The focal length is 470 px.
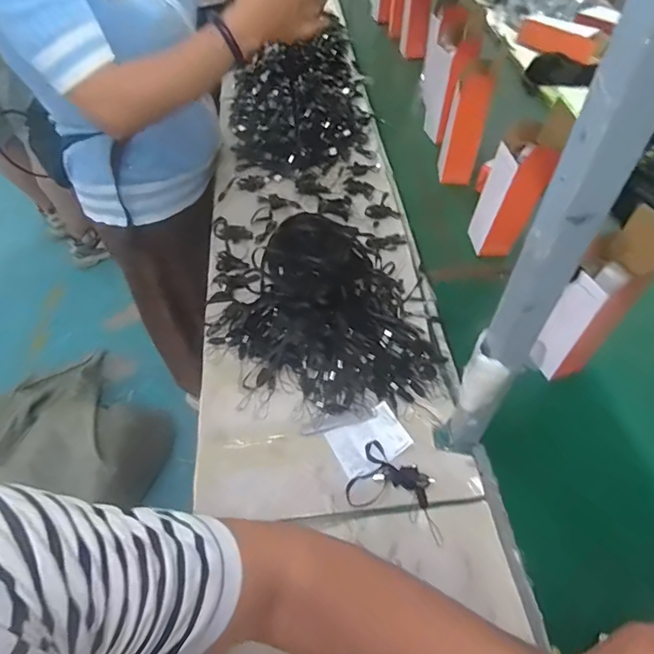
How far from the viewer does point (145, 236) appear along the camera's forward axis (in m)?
0.865

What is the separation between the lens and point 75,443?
1.114 meters

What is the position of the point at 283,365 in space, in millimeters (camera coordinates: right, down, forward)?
(-60, 53, 642)

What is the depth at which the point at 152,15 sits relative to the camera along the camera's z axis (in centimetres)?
66.3

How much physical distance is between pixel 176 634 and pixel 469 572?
32.3 cm

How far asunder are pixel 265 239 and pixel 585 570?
25.84 inches

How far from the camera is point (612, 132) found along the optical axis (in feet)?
0.838

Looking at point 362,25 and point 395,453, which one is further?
point 362,25

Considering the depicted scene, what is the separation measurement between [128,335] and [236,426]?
103.8 cm

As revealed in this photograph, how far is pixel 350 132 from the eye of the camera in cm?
96.8

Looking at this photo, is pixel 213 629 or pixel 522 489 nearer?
pixel 213 629

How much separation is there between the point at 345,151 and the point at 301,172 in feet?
0.351

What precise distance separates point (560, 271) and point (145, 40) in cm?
66.6

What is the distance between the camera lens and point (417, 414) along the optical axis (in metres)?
0.596

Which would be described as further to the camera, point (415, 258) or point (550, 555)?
point (415, 258)

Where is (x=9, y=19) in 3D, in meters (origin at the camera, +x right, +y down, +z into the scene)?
(-0.364, -0.352, 0.536)

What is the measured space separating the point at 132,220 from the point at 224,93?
1.575ft

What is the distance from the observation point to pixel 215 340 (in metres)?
0.670

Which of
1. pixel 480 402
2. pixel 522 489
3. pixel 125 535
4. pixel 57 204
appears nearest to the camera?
pixel 125 535

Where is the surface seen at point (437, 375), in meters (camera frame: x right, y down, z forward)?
(0.147, 0.065, 0.625)

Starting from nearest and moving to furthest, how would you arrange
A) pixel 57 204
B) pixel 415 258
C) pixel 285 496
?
1. pixel 285 496
2. pixel 415 258
3. pixel 57 204

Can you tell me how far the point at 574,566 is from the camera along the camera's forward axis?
58.3cm

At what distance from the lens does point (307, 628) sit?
0.345 meters
